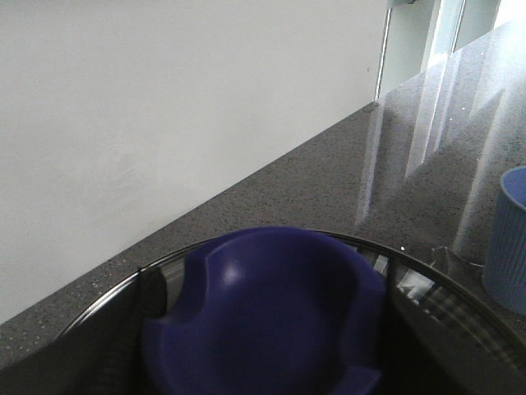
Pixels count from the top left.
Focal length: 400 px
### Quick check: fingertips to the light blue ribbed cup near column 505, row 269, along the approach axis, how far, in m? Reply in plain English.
Only counting the approach direction, the light blue ribbed cup near column 505, row 269 is forward of the fingertip plane by 0.157 meters.

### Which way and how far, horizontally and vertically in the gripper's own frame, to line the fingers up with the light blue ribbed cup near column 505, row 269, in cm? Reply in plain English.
The alignment correction needed for the light blue ribbed cup near column 505, row 269 in gripper coordinates is 17.9 centimeters to the right and 9.3 centimeters down.

